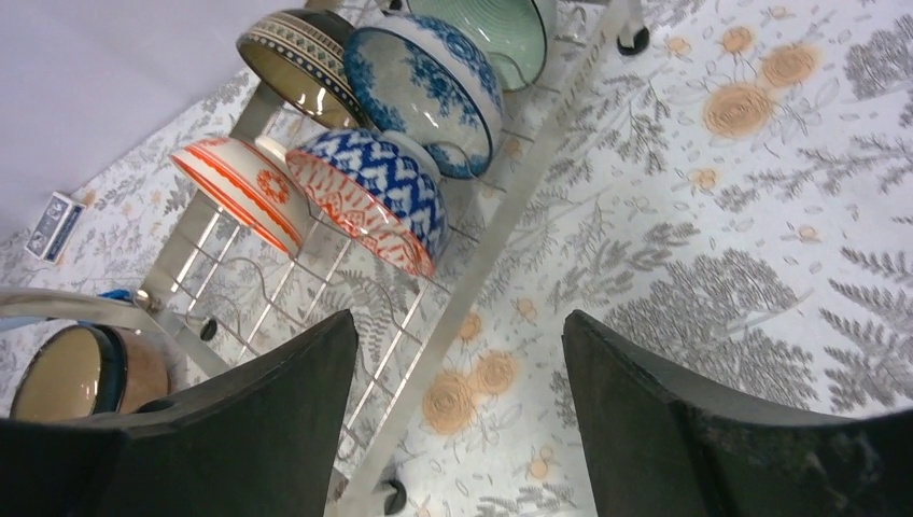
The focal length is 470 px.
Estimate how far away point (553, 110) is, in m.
0.340
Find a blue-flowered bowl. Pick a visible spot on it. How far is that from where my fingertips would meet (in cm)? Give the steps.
Where the fingertips would meet: at (458, 321), depth ≈ 14.9 cm
Blue-flowered bowl: at (425, 81), depth ≈ 33.8 cm
Forward = object depth − fingertip depth = 33.8 − 14.9 = 18.9 cm
Right of the fingertips ≈ -2.5 cm
Down from the fingertips ≈ -15.1 cm
Straight-line distance = √(forward² + right² + down²) = √(18.9² + (-2.5)² + (-15.1)²) = 24.3 cm
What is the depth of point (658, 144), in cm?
32.2
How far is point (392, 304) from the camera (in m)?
0.378
